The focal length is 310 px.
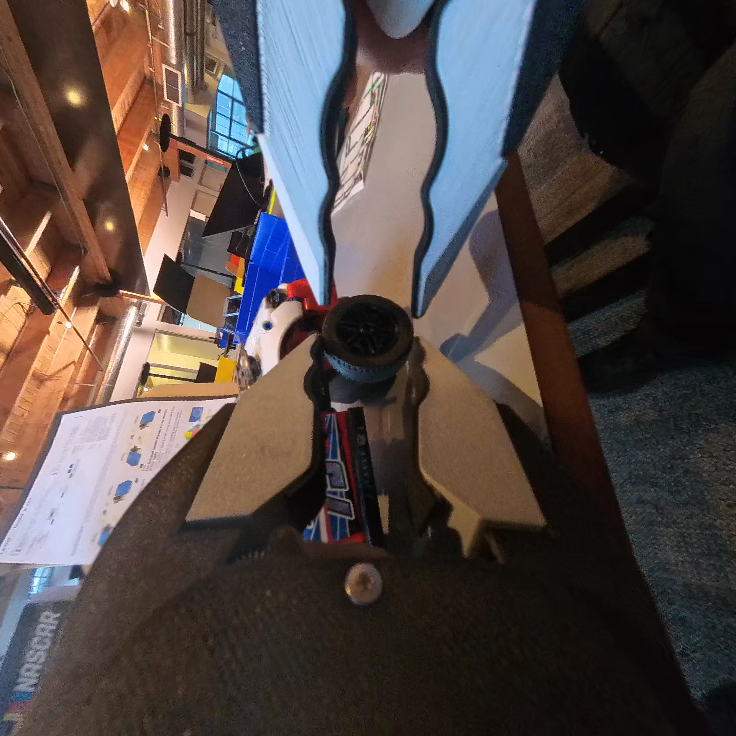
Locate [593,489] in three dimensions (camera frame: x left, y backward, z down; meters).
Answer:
(-0.079, -0.109, 0.043)

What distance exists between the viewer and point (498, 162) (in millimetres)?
97

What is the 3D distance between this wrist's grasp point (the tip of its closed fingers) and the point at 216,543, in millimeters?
109

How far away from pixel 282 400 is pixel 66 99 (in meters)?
5.472

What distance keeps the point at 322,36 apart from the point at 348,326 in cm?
9.2

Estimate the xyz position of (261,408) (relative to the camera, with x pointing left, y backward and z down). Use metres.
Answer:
(0.031, -0.091, 0.012)

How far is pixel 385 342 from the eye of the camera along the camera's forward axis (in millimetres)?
139

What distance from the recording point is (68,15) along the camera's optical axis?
2.806 m

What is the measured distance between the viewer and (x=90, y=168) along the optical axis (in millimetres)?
4053

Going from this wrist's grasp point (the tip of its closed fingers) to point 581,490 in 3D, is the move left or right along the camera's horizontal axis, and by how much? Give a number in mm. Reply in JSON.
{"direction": "right", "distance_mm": 48}

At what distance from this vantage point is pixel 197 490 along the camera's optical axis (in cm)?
6.8

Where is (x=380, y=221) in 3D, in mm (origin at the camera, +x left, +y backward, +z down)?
(-12, -303, -144)

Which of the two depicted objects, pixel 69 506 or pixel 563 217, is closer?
pixel 69 506

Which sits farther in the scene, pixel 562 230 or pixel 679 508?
pixel 562 230

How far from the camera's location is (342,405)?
0.967ft

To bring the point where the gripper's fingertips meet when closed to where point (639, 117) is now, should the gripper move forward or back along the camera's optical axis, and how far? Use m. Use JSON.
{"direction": "forward", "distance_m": 0.321}

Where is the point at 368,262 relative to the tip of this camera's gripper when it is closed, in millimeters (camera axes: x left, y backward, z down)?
(-1, -159, -92)

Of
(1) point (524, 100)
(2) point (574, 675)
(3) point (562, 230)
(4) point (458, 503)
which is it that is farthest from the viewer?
(3) point (562, 230)

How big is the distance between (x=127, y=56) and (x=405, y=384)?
7303 mm

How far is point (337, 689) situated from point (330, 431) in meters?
0.129

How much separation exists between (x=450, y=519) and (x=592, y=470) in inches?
3.09

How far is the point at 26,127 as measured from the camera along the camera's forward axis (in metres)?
3.503

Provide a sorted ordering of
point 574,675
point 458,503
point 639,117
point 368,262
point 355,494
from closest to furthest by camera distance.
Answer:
1. point 574,675
2. point 458,503
3. point 355,494
4. point 368,262
5. point 639,117

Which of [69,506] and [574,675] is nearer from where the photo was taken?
[574,675]

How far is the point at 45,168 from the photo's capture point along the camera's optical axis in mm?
3973

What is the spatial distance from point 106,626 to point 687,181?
39.7 cm

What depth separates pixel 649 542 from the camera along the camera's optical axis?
0.597 m
